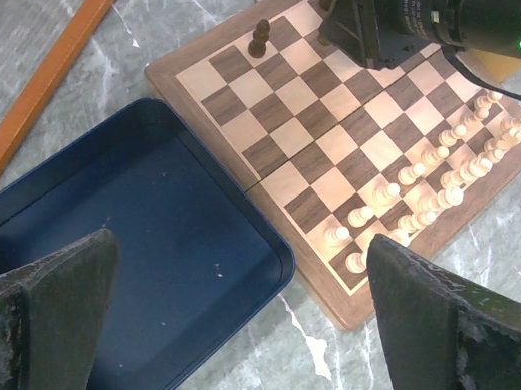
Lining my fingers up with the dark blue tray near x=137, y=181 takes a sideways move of 10 cm left.
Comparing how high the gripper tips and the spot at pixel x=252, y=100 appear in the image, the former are lower.
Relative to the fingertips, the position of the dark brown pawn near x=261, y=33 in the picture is higher.
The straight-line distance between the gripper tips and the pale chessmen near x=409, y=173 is 28 cm.
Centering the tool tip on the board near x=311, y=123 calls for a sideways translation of 5 cm right.
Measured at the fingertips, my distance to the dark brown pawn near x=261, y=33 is 27 cm.
